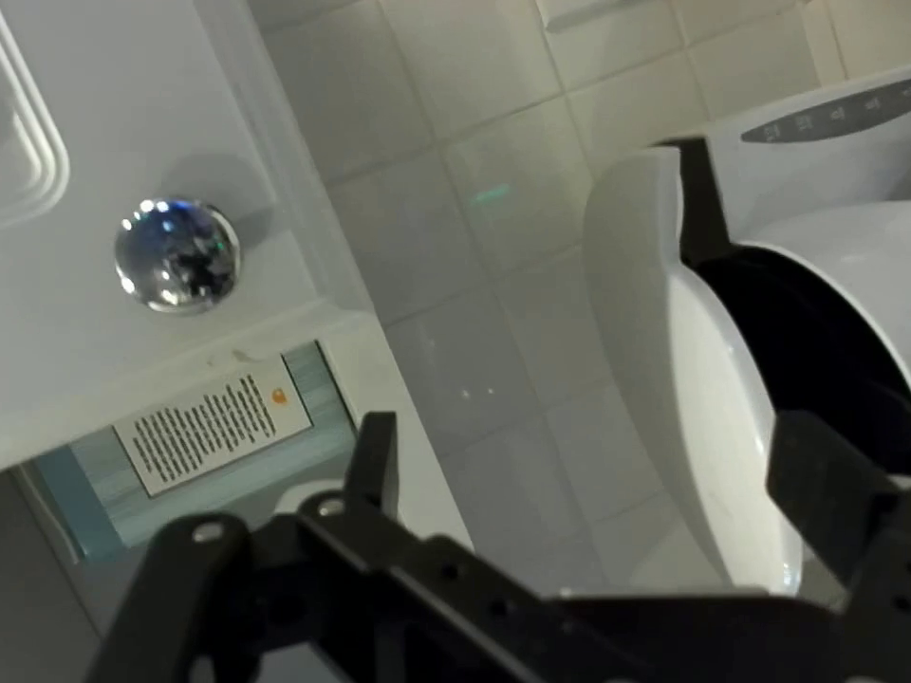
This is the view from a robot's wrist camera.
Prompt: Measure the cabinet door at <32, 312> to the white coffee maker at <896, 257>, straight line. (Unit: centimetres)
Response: 28.9 cm

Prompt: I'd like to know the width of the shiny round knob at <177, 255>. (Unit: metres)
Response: 0.031 m

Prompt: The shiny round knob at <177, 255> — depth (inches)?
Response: 7.1 in

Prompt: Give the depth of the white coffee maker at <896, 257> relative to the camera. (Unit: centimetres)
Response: 26.1 cm

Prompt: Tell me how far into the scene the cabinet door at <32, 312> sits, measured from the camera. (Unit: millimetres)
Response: 187 mm

